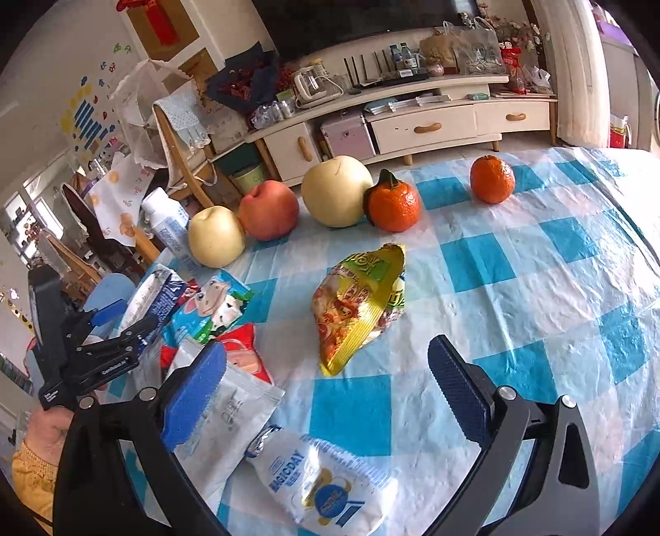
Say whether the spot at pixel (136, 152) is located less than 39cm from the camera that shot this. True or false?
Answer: False
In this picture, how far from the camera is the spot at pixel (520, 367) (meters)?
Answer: Roughly 0.118m
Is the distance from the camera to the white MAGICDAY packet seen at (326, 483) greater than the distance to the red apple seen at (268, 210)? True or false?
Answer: False
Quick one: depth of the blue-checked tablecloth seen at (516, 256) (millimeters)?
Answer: Roughly 172mm
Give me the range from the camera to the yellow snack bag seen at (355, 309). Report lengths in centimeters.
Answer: Roughly 16.3cm
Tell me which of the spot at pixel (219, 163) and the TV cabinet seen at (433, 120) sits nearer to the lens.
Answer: The TV cabinet seen at (433, 120)
